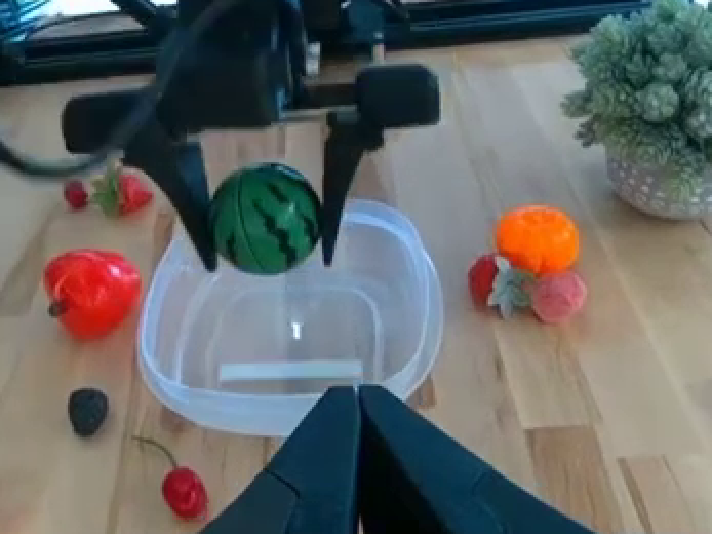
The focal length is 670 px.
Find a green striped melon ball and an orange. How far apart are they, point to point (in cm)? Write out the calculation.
Green striped melon ball: at (267, 202), depth ≈ 33.3 cm
Orange: at (536, 226), depth ≈ 43.3 cm
Offset in the image plane ≈ 17.0 cm
Depth offset = 43.3 − 33.3 = 10.0 cm
Total distance = √(offset in the image plane² + depth offset²) = √(17.0² + 10.0²) = 19.7 cm
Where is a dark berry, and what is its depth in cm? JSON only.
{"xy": [89, 403], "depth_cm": 38.9}
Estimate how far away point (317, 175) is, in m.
0.57
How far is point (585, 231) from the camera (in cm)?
48.8
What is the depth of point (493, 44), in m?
0.72
